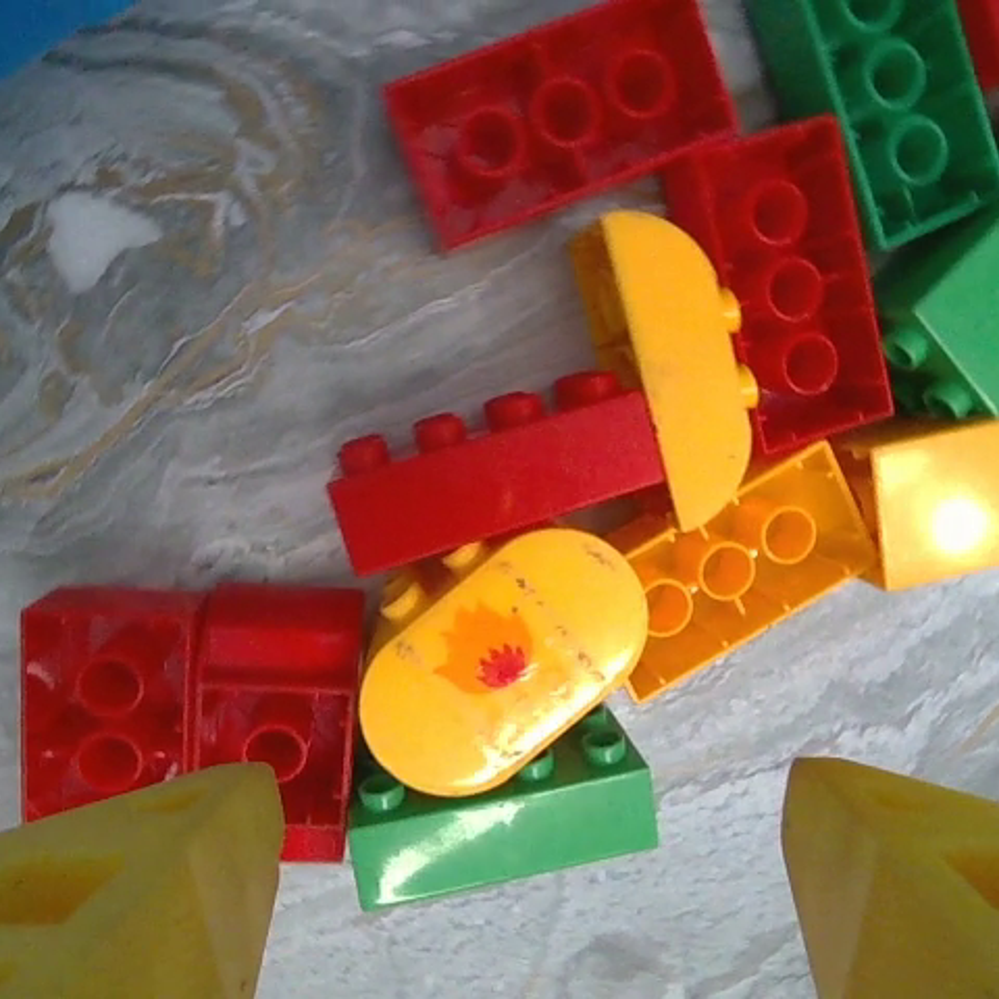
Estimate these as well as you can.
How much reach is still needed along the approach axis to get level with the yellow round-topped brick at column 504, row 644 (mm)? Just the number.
65
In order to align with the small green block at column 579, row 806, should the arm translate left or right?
right
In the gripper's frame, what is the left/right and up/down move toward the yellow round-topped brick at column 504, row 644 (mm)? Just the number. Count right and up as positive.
-5, -24
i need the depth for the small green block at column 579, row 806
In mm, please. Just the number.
170
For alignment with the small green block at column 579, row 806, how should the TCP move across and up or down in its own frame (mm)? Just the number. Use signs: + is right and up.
11, -59
